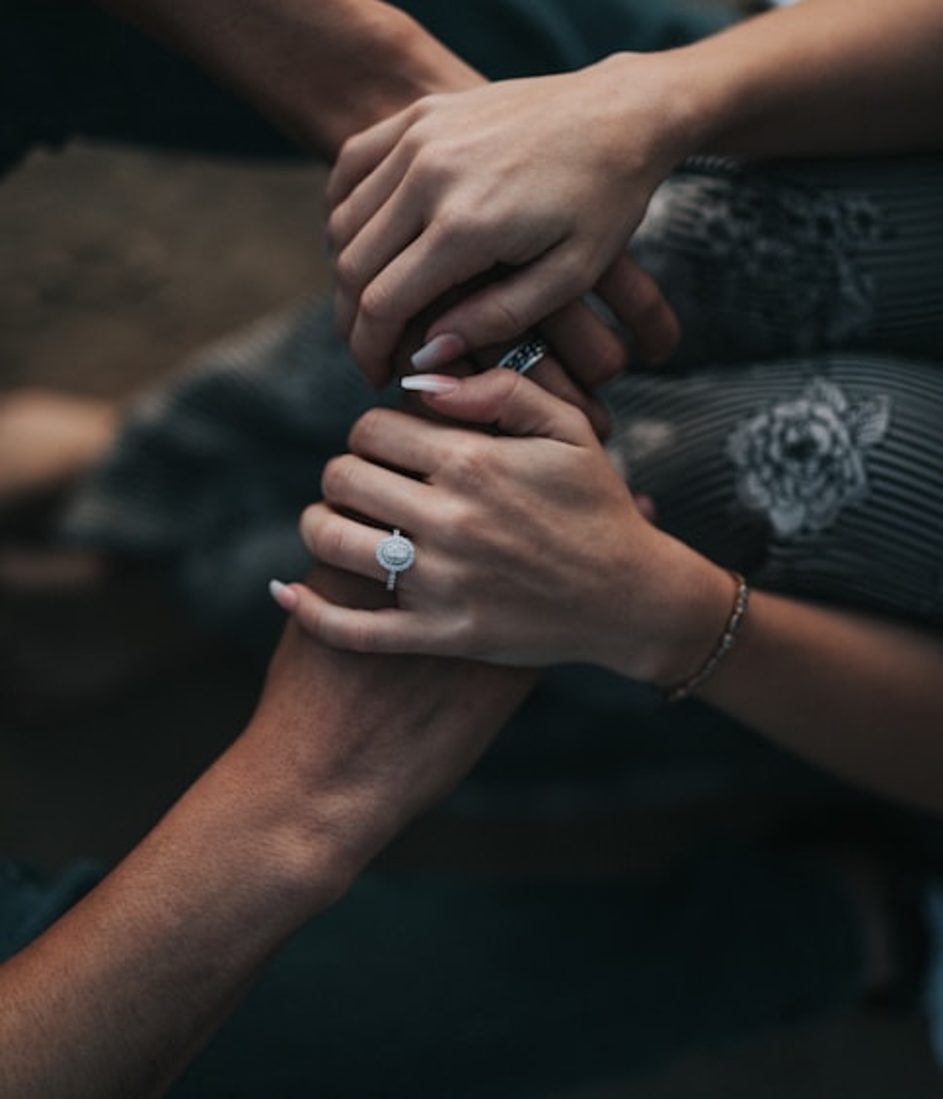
Give me the range from the camera to the bracelet at (719, 647). Answer: 26.7 inches.
